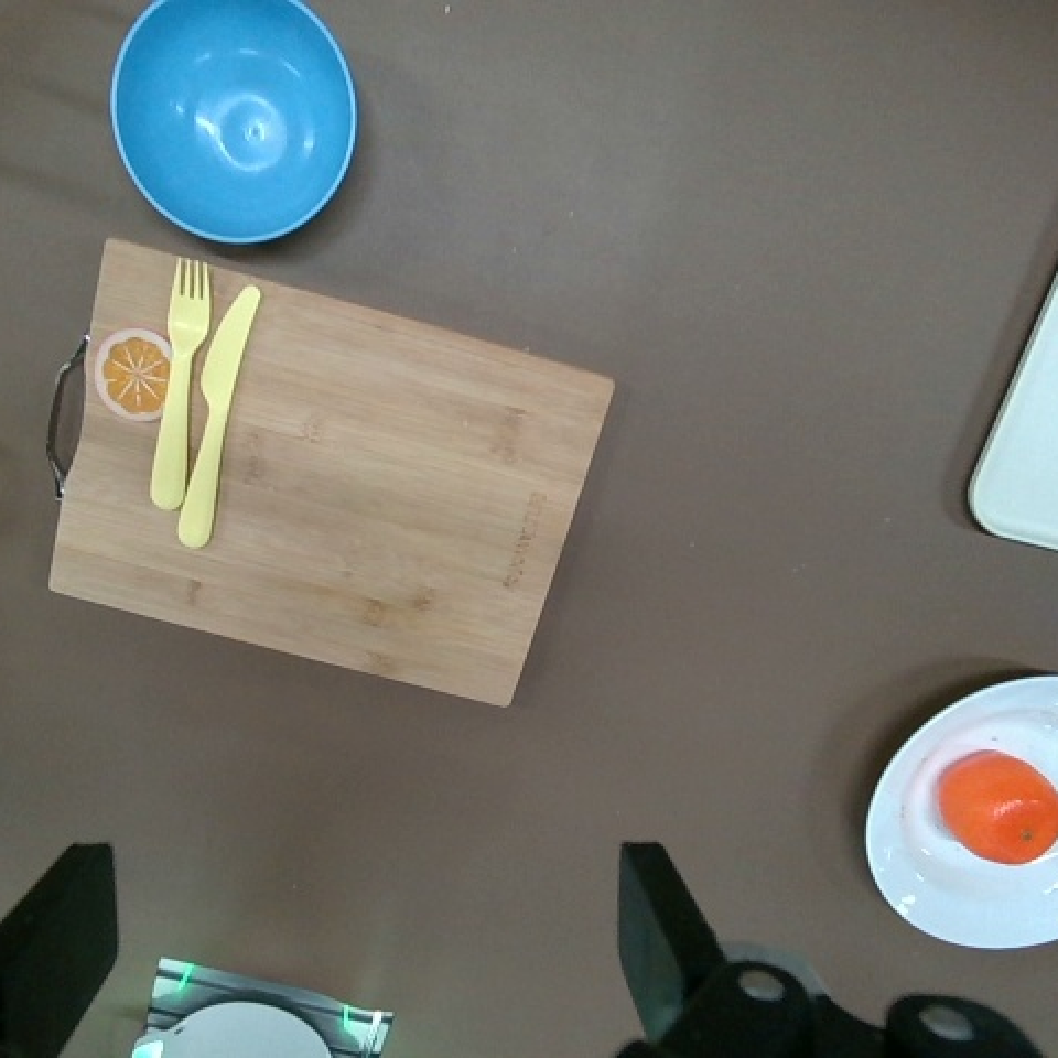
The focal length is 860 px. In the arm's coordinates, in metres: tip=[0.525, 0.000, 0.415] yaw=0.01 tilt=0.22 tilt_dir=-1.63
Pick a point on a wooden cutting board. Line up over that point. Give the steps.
Wooden cutting board: at (404, 468)
Going straight down, the gripper lands at: (415, 446)
Offset right in the image: about -0.008 m
Offset up in the image: about -0.014 m
Image right, in the arm's axes = (cos(yaw), sin(yaw)) = (cos(0.01), sin(0.01)) = (1.000, 0.010)
Image up, in the arm's axes = (-sin(yaw), cos(yaw)) = (-0.010, 1.000)
Move = offset right * image right + offset up * image up = -0.008 * (1.000, 0.010) + (-0.014) * (-0.010, 1.000) = (-0.008, -0.014) m
New position = tip + move = (0.525, 0.000) + (-0.008, -0.014) = (0.517, -0.014) m
Length of the move = sqrt((-0.008)^2 + (-0.014)^2) = 0.016 m
Lined up before the move (within 0.02 m)? 0.016 < 0.02, so yes
